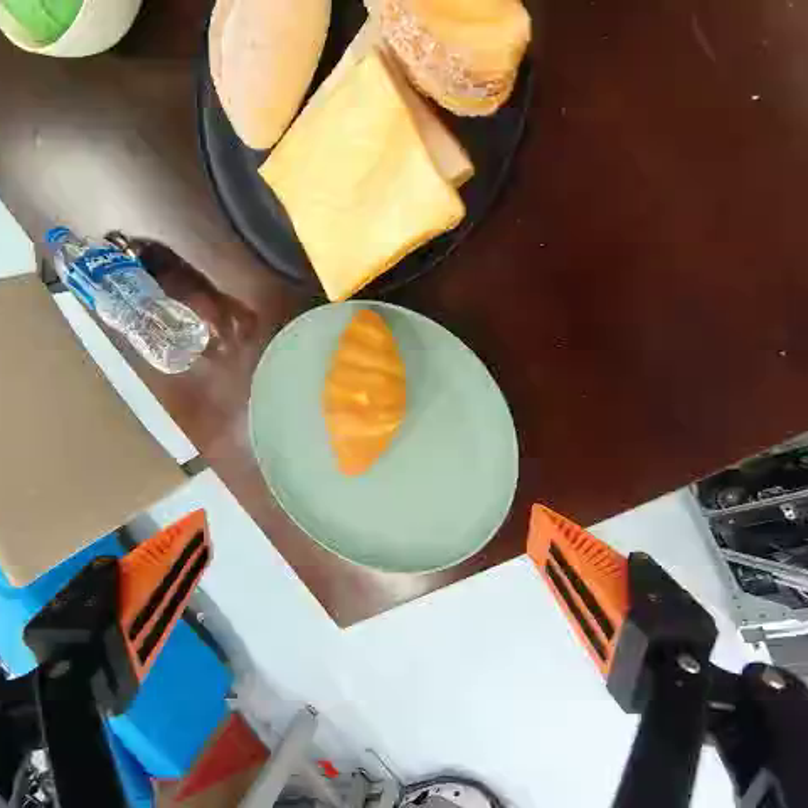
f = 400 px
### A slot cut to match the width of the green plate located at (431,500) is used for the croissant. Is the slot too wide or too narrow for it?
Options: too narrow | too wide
too wide

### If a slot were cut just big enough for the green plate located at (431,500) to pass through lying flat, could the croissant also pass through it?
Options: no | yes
yes

